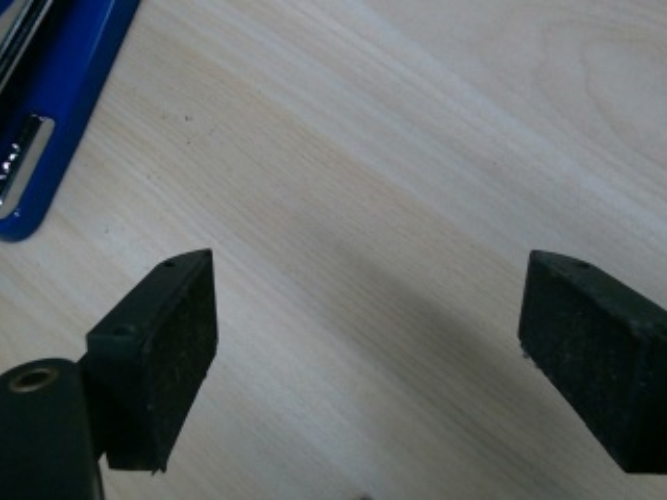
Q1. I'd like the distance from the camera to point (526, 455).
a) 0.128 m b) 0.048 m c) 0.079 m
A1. a

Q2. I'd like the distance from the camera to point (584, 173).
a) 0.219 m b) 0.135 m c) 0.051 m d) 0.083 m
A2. b

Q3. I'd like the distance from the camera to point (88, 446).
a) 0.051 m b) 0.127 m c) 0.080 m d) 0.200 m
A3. a

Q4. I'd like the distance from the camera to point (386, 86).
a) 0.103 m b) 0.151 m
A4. b

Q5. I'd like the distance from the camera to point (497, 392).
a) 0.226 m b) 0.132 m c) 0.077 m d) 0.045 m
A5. b

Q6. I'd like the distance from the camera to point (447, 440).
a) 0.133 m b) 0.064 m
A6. a

